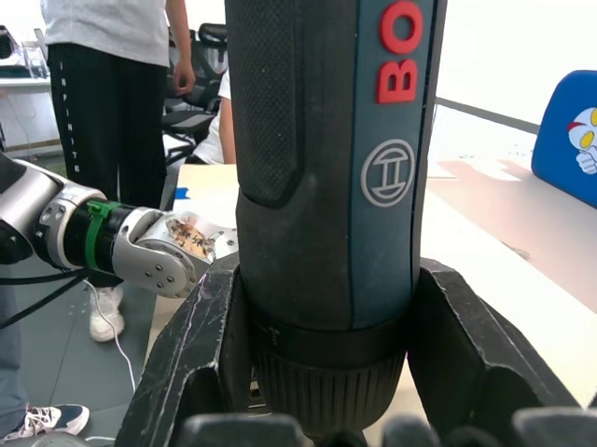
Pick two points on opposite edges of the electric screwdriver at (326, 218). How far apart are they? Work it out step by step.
Physical size ≈ 3.4 cm
Edge pixels: (237, 218), (421, 218)
Size in pixels = 421 - 237 = 184 px
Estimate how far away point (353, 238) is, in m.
0.062
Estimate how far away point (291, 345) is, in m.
0.072
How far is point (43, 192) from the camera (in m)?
0.275
